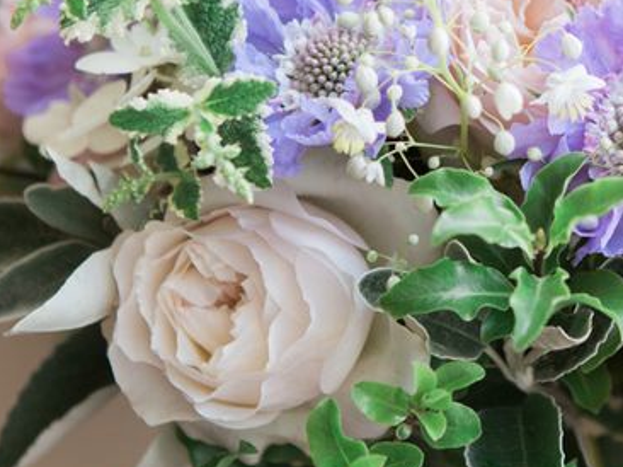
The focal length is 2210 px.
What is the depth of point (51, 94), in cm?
67.7
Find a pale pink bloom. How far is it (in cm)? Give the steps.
Pixel: (249, 322)
Opposite edges: (113, 319), (416, 336)
Size in the image = sqrt((416 - 113)^2 + (336 - 319)^2) = 303 px
Actual size: about 8.0 cm
Depth = focal length * actual size / size in the image = 2210 * 8.0 / 303 = 58.3 cm
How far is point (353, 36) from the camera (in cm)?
57.0
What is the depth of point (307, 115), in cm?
56.2
